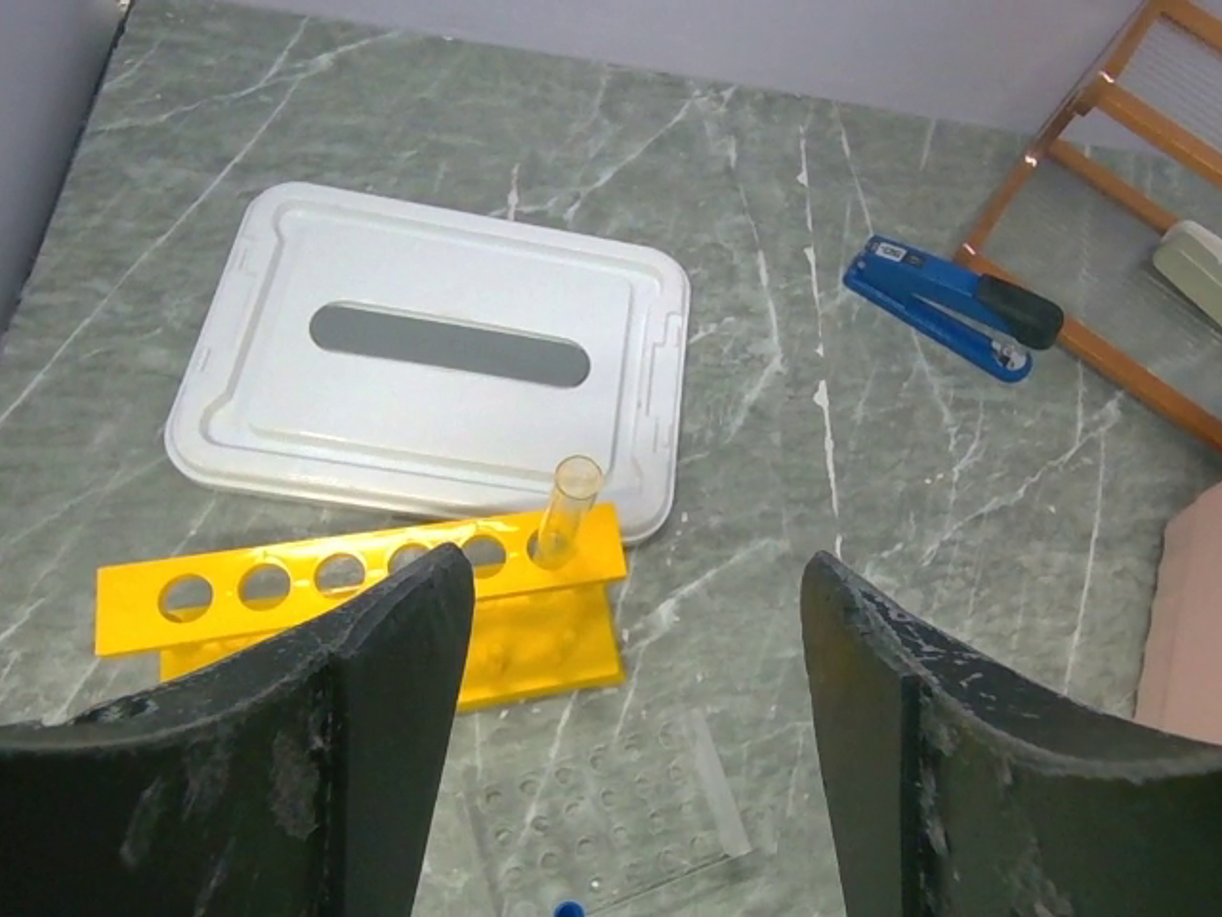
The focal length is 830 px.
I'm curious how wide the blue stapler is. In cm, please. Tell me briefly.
I'd say 5.4 centimetres.
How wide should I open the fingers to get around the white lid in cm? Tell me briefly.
Approximately 29.0 centimetres.
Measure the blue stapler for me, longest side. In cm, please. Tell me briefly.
Estimated 14.2 centimetres.
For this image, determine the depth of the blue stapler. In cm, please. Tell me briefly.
57.4 centimetres or so.
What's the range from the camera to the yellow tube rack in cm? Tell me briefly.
45.1 centimetres from the camera.
